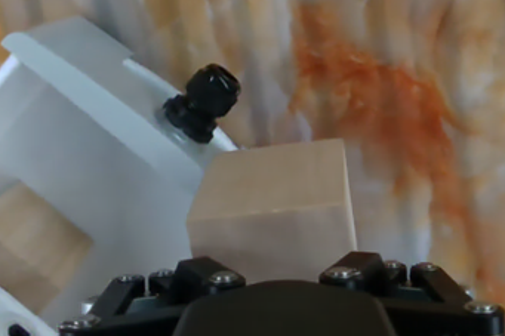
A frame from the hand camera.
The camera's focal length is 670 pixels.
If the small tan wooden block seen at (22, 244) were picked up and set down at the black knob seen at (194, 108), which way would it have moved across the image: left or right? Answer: right
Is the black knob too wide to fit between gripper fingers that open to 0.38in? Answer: yes
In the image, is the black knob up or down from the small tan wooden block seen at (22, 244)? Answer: up
